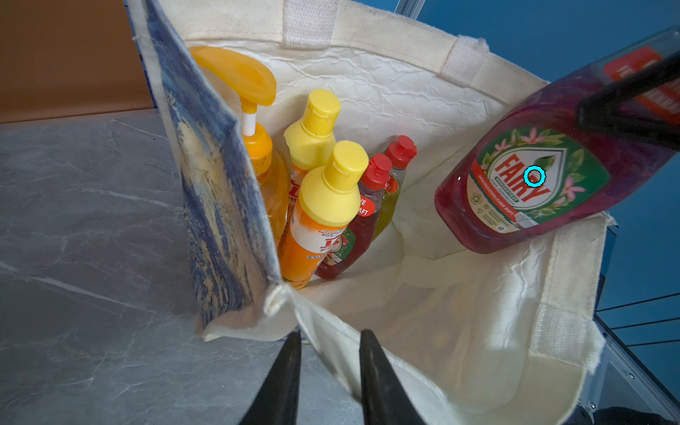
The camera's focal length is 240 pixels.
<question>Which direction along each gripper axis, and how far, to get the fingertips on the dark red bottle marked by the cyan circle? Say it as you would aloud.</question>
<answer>right: one hundred fifty-one millimetres, up: twenty-eight millimetres, forward: one hundred seven millimetres</answer>
